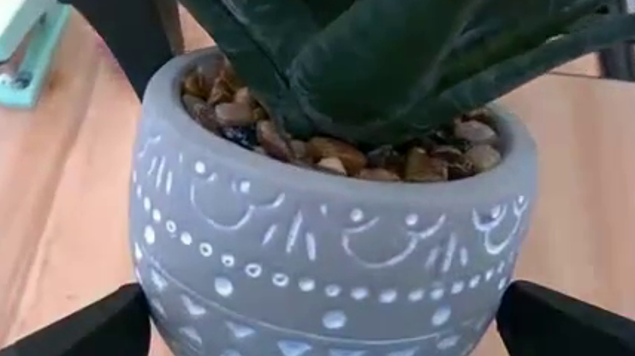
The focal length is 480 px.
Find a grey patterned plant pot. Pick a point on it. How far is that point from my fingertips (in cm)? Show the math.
Where the fingertips would meet: at (330, 305), depth ≈ 10.9 cm
Grey patterned plant pot: at (322, 278), depth ≈ 8.0 cm
Forward = object depth − fingertip depth = 8.0 − 10.9 = -2.9 cm
Right of the fingertips ≈ -0.4 cm
Down from the fingertips ≈ -0.9 cm
Straight-line distance = √(forward² + right² + down²) = √((-2.9)² + (-0.4)² + (-0.9)²) = 3.1 cm
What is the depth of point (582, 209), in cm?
31.5
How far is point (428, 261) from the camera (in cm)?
8.0
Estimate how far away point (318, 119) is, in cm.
9.0
